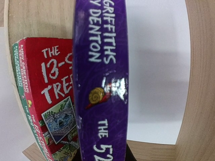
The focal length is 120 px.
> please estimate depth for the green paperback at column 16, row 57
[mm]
84 mm
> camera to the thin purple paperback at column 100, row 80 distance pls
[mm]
51 mm
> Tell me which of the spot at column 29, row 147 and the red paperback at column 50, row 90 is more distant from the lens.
The spot at column 29, row 147
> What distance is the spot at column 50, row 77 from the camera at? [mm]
94 mm
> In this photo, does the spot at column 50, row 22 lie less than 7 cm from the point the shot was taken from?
Nope
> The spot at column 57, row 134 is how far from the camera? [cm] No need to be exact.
10 cm
